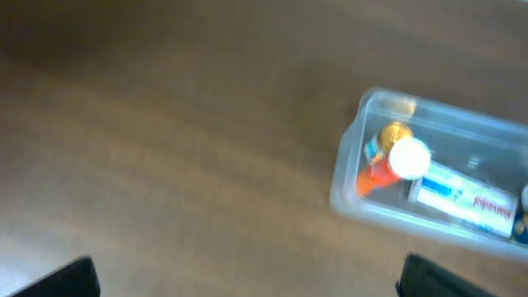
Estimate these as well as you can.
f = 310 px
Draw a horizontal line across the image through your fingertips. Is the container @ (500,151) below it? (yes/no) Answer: No.
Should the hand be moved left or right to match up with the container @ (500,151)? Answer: Right.
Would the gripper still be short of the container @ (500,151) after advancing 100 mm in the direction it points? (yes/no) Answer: Yes.
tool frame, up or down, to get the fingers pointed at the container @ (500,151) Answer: Down.
